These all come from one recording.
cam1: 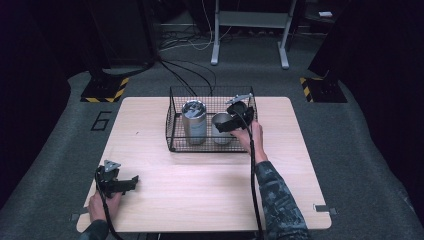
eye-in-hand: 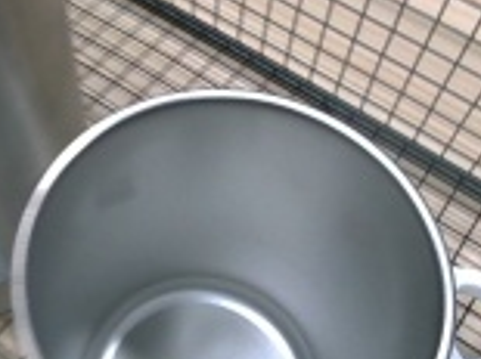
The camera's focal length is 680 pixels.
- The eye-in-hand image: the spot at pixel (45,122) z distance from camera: 16.5cm
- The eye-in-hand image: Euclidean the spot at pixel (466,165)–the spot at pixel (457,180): 1.4cm
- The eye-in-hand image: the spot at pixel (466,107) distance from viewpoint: 30.8cm
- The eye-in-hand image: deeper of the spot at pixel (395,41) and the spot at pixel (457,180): the spot at pixel (395,41)
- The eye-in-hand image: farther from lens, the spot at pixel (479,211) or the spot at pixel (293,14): the spot at pixel (293,14)
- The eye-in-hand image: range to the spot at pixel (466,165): 29.1cm
